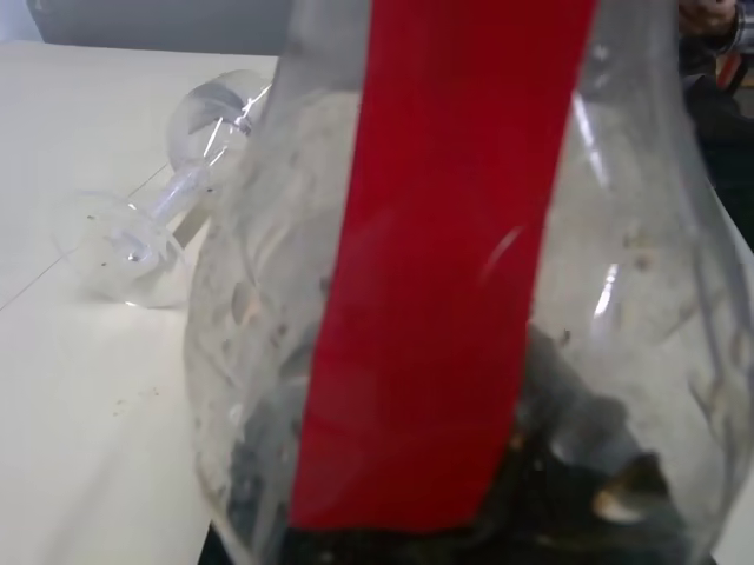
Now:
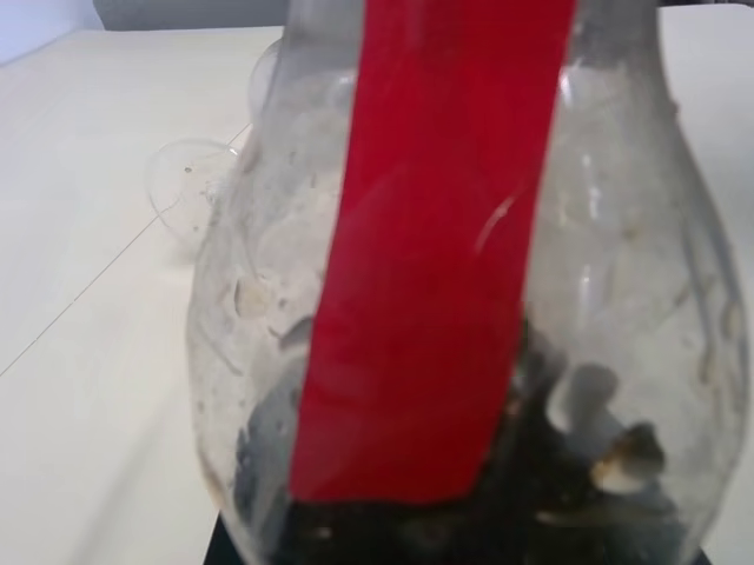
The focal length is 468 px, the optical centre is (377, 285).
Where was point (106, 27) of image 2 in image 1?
[44, 39]
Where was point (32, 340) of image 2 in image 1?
out of view
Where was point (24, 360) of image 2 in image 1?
out of view
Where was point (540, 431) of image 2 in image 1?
on the gripper
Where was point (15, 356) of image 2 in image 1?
out of view
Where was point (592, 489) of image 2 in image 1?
on the gripper
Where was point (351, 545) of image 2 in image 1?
on the gripper
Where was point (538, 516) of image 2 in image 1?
on the gripper
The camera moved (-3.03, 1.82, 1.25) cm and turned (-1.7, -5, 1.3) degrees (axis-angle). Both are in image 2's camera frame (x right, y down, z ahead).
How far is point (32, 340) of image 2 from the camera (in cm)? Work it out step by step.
In image 1: out of view, so can't triangulate
Depth ~ 22.7 cm
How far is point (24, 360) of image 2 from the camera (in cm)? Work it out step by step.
In image 1: out of view, so can't triangulate
Depth ~ 21.8 cm
